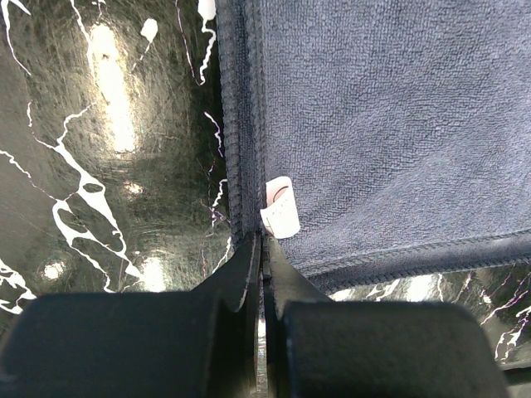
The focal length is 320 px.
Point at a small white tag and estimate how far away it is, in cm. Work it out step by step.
Position in the image: (279, 215)
Edge pixels: (261, 211), (295, 205)
Span in the image = sqrt((295 - 261)^2 + (211 - 205)^2) = 35 px
Physical span ≈ 1.6 cm
Distance = focal length * physical span / span in the image = 320 * 1.6 / 35 = 14.6 cm
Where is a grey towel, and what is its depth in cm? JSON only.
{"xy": [390, 105], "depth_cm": 13.4}
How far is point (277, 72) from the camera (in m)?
0.119
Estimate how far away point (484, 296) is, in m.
0.224
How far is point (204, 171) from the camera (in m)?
0.137
